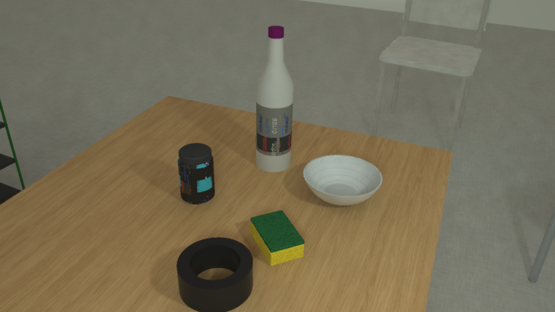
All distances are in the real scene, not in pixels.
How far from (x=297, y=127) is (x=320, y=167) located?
9.62 inches

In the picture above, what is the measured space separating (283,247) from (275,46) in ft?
1.265

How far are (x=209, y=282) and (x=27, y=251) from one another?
0.338 meters

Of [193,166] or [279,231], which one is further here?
[193,166]

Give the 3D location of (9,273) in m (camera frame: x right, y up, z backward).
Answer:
(-0.418, -0.184, -0.775)

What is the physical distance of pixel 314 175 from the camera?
39.35 inches

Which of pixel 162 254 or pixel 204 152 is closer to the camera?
pixel 162 254

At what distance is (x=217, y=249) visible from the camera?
2.545 feet

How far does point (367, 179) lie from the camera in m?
0.993

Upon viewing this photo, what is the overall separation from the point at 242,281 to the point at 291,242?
12.2 centimetres

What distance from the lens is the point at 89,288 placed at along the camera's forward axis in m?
0.751

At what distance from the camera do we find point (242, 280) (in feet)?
2.321

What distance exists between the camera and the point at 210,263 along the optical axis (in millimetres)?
787

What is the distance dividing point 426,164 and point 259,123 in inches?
15.33

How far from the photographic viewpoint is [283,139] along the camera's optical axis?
101.6 centimetres

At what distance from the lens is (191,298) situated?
27.95 inches

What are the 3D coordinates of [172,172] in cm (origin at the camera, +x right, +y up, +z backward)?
(-22.2, -3.4, -104.1)

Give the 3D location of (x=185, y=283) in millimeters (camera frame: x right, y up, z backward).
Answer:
(-131, -181, -702)

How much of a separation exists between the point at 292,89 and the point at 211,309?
1.515ft

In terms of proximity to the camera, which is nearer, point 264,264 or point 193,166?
point 264,264

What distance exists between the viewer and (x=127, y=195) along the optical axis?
96.4 centimetres
